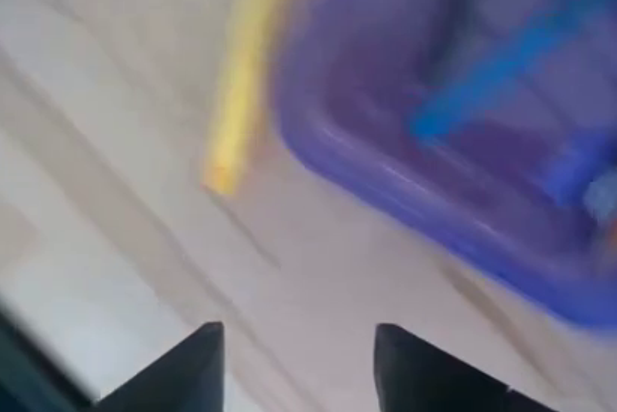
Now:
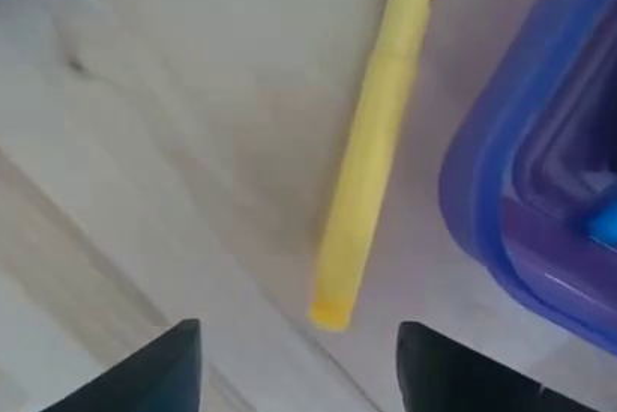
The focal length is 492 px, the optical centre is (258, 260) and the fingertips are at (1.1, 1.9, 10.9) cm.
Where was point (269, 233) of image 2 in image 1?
[192, 133]
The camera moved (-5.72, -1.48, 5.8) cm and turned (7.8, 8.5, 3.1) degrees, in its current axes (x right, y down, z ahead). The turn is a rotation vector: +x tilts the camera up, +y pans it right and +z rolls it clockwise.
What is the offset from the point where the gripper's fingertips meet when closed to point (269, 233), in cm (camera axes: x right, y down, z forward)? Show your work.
Same point in image 1: (192, 133)
Lens distortion: small
Corrected for the turn = (192, 133) rotated by (-7.8, -8.5, -3.1) degrees = (113, 205)
Disparity in x = 113 - 269 = -156 px
Pixels from centre = 113 - 258 = -145 px
Depth = (focal length × move right - pixels from centre × move ahead) / disparity = (492 × (-5.72) - (-145) × 5.8) / (-156) = (-2814.24 - (-841)) / (-156) = -1973.24 / (-156) = 12.6 cm
Right of the camera = (x - centre x) × depth / focal length = (269 - 258) × 12.6 / 492 = 0.3 cm
Down from the camera = (y - centre y) × depth / focal length = (233 - 260) × 12.6 / 492 = -0.7 cm
From the fingertips = (right, down, depth) - fingertips = (0.3, -0.7, 12.6) - (1.1, 1.9, 10.9) = (-0.8, -2.6, 1.7) cm
Would closing now pinch that exact spot? no
